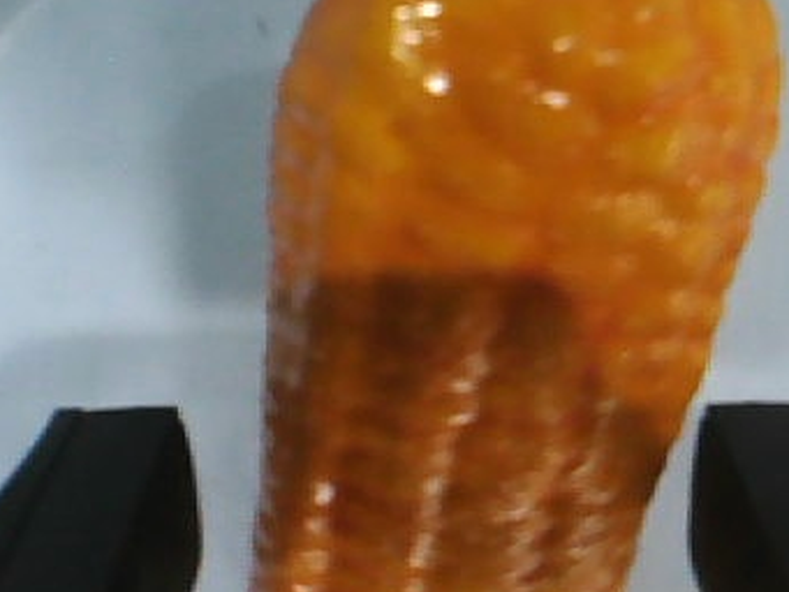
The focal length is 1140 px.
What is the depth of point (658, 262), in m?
0.100
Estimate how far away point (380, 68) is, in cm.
9.6
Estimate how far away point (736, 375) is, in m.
0.149
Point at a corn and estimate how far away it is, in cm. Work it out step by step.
Pixel: (493, 343)
Endpoints: (271, 289), (719, 309)
Apparent span = sqrt((719 - 271)**2 + (309 - 289)**2) = 448 px
Actual span ~ 4.3 cm
Distance = focal length * actual span / apparent span = 1140 * 4.3 / 448 = 10.9 cm
